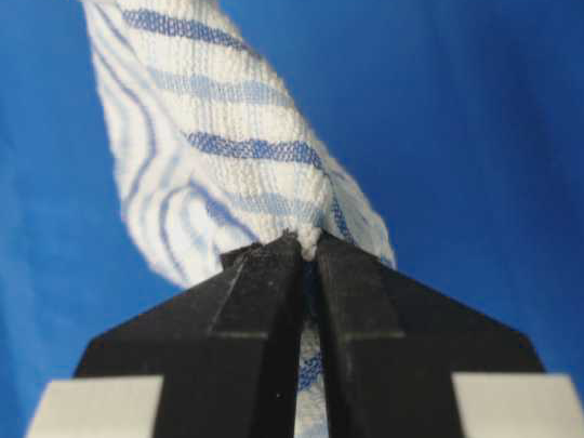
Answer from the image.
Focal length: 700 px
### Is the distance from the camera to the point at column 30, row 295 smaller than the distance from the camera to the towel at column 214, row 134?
No.

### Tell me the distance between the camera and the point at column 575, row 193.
About 368 millimeters.

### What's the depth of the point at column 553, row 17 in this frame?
Depth: 373 millimeters.

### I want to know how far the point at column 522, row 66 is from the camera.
It's roughly 372 millimeters from the lens.

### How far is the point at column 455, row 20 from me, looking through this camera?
It's about 371 millimeters away.

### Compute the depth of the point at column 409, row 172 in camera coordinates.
The point at column 409, row 172 sits about 371 millimeters away.

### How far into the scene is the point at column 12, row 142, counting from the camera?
Around 364 millimeters.

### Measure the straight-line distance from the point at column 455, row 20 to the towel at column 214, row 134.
Just about 247 millimeters.

